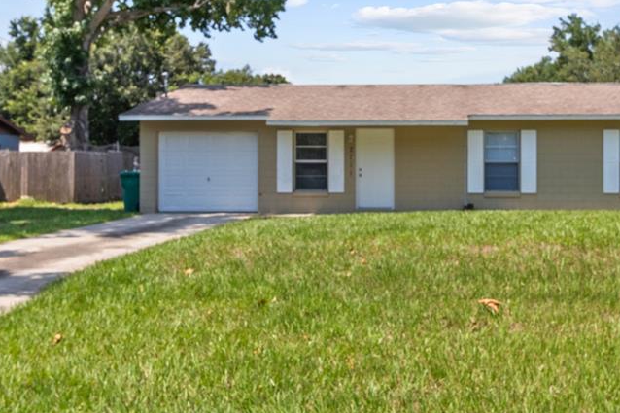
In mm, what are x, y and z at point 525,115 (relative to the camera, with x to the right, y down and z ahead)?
(5530, -2350, 16481)

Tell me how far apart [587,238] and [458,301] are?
2815 millimetres

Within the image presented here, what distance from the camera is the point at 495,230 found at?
8486mm

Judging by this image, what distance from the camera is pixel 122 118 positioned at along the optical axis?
58.6 ft

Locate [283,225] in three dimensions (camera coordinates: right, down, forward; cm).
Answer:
(-41, 30, 1049)

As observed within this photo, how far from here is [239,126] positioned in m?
18.0

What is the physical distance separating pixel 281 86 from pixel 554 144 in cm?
859

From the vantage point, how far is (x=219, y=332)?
5.16m

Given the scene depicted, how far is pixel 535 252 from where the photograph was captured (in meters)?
7.28

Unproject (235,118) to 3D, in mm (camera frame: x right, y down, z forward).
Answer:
(-1907, -2305, 17441)

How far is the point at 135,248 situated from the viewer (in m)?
10.7

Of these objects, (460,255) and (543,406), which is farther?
(460,255)

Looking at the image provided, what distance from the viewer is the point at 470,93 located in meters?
19.0

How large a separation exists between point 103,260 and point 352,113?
32.1ft

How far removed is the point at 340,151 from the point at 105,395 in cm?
1396

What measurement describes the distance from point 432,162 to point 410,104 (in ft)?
6.18

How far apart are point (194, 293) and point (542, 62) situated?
60.2m

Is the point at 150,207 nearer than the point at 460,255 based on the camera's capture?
No

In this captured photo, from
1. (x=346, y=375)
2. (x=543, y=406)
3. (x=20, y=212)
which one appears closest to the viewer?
(x=543, y=406)

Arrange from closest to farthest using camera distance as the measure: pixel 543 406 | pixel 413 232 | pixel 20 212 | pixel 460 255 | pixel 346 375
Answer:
pixel 543 406, pixel 346 375, pixel 460 255, pixel 413 232, pixel 20 212

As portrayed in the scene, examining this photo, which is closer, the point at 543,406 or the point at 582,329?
the point at 543,406

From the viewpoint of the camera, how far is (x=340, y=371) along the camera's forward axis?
4.20m

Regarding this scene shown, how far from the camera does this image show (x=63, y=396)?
400 centimetres
